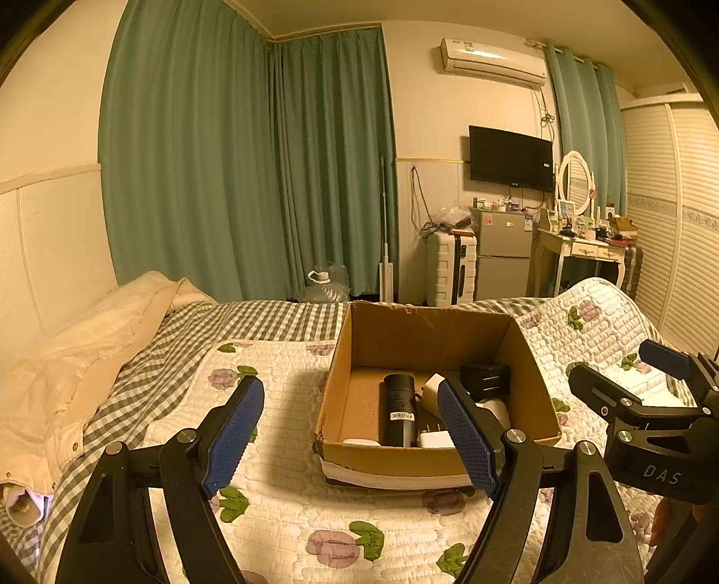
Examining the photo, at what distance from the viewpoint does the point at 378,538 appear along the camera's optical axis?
0.190 m

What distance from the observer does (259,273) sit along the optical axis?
70.95 inches

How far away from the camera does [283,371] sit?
386mm

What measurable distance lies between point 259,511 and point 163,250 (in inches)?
45.05

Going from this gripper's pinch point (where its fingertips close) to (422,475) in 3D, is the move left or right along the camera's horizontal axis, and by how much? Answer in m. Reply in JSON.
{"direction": "right", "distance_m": 0.063}

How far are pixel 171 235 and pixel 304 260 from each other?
1.359m

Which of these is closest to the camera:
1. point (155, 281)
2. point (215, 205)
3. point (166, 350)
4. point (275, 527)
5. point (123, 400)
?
point (275, 527)

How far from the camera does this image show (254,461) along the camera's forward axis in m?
0.254

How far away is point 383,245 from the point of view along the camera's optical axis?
2.158 metres

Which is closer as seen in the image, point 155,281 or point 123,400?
point 123,400

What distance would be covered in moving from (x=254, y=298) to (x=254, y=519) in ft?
5.413

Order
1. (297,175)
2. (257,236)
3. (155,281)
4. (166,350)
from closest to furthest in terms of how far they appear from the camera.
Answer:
(166,350) < (155,281) < (257,236) < (297,175)

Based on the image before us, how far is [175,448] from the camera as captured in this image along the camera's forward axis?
64mm

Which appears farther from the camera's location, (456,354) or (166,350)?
(166,350)

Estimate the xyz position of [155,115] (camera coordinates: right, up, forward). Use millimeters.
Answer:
(-821, 815, 739)

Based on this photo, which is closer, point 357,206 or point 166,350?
point 166,350

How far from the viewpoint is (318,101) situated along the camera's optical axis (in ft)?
5.823

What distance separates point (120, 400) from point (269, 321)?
31.5 cm

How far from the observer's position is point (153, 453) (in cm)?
6.3

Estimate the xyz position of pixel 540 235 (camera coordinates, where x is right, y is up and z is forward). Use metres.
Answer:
(1.464, 0.552, 1.692)

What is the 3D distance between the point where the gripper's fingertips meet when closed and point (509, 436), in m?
0.079

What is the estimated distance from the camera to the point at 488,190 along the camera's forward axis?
1.772m

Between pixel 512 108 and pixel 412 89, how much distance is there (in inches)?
32.18

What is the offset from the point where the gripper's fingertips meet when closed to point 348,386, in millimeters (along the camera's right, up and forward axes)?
(-1, -69, 225)

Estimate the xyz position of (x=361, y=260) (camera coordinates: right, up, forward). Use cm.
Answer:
(10.4, 38.4, 224.1)

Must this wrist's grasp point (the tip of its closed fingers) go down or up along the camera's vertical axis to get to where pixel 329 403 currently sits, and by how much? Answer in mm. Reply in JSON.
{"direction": "down", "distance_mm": 50}

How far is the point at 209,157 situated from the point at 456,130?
1710 mm
